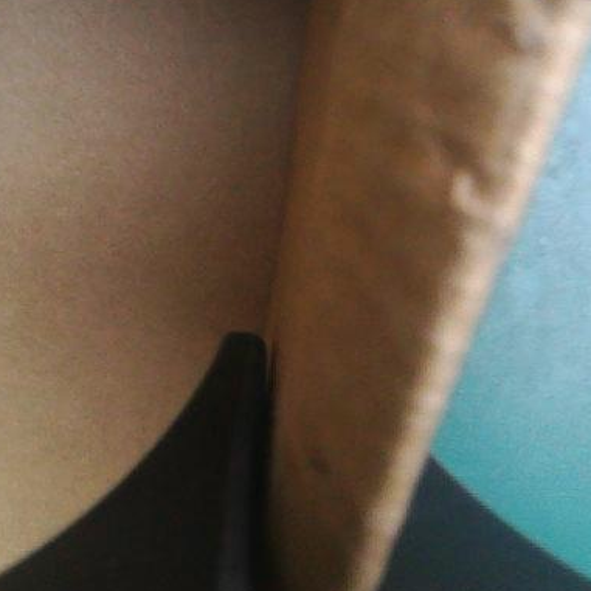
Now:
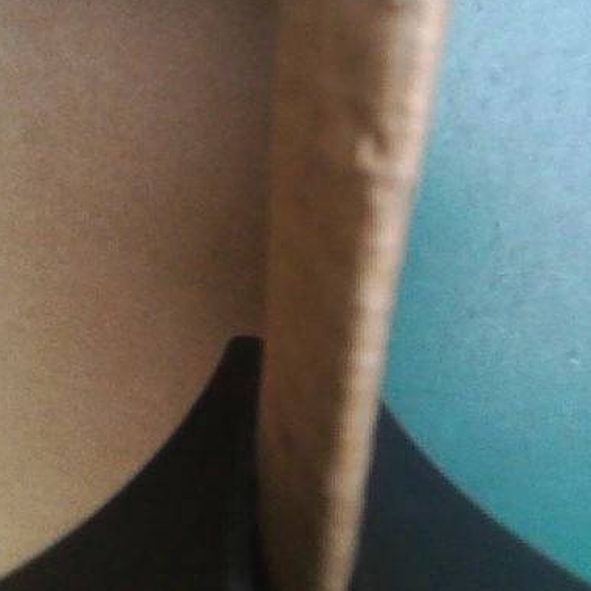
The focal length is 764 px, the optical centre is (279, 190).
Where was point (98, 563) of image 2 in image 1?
on the gripper
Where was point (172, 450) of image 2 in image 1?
on the gripper
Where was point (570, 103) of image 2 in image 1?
out of view
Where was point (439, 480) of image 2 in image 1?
on the gripper
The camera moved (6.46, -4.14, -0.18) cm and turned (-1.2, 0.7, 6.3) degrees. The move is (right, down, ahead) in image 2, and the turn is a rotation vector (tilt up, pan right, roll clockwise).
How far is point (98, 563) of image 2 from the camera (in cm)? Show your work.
Match in image 1: it moves with the camera, so can't triangulate
Estimated depth: about 6.3 cm
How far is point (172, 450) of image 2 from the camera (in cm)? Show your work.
Match in image 1: it moves with the camera, so can't triangulate
Estimated depth: about 8.5 cm
